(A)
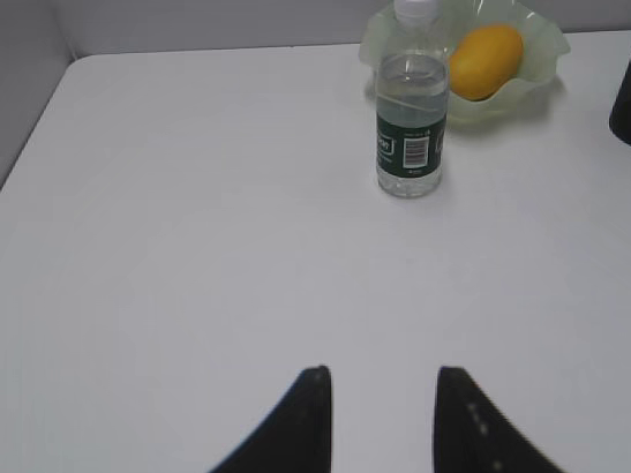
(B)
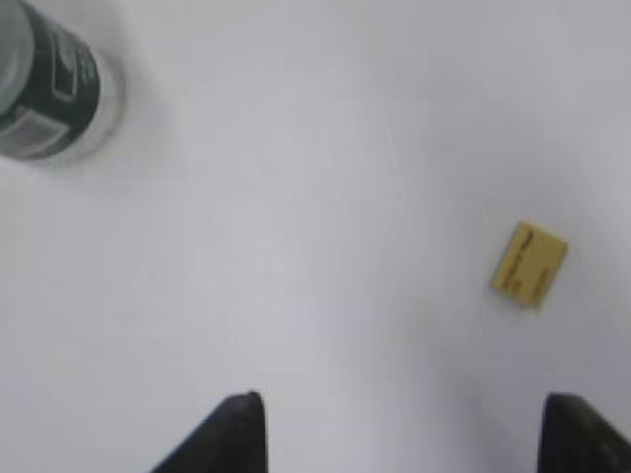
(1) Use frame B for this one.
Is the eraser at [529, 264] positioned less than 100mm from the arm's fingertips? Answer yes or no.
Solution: No
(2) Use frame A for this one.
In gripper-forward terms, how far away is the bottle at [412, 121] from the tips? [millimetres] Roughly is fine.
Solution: 343mm
